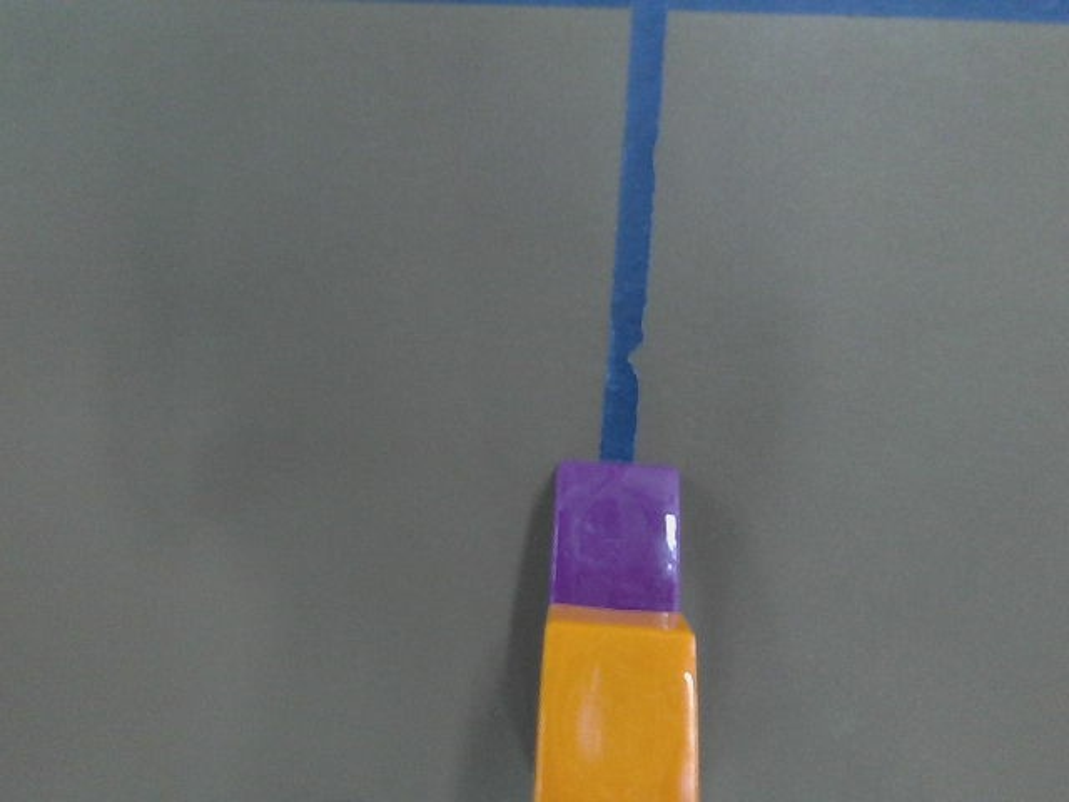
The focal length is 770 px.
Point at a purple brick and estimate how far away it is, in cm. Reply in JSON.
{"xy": [618, 508], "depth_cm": 19.1}
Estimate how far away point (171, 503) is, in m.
0.223
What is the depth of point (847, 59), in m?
0.214
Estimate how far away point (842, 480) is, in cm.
21.1
